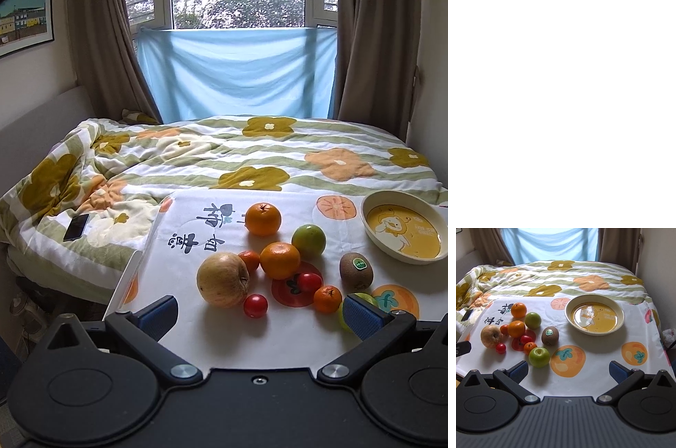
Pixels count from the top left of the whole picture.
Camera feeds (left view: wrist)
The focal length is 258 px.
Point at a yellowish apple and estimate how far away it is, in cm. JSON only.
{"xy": [222, 278], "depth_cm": 30.6}
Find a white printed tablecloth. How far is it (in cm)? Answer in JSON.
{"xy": [291, 344], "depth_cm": 30.4}
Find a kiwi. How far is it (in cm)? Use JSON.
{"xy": [355, 270], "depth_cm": 34.3}
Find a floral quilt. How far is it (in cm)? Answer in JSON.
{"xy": [230, 155], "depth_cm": 107.7}
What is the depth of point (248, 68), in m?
1.40
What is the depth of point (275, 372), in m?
0.06
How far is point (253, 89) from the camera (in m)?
1.49
